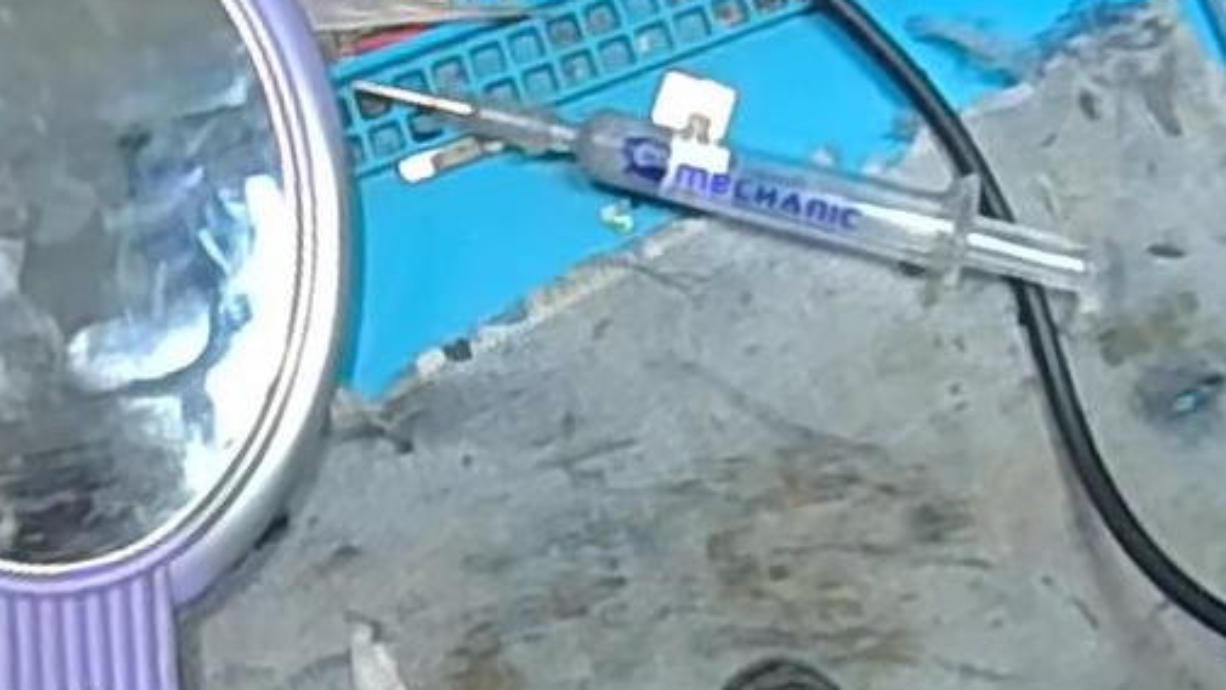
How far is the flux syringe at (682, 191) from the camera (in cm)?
25.2
